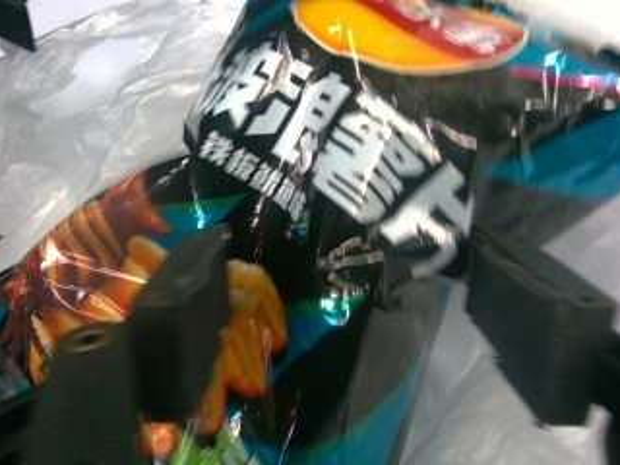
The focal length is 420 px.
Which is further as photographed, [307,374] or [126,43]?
[126,43]

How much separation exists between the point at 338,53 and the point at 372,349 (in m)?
0.065

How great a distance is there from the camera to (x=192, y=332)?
69mm

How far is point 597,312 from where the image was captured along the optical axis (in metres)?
0.063

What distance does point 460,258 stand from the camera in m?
0.090

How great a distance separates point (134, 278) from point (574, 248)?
15.5 cm

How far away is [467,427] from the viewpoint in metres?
0.134

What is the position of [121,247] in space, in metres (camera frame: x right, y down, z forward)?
(-0.047, 0.004, 0.106)

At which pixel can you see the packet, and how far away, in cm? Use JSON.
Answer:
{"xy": [340, 194], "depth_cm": 8.8}

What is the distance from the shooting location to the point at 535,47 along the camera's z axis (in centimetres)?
9.6

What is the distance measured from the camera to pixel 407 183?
0.088 metres

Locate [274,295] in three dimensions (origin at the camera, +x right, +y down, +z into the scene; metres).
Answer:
(-0.008, 0.014, 0.091)

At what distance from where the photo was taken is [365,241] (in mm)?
86

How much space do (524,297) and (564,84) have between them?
5.3cm

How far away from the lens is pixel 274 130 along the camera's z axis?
94 millimetres

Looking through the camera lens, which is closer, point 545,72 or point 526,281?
point 526,281

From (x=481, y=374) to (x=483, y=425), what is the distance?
1.6 centimetres

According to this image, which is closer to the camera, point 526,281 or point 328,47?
point 526,281
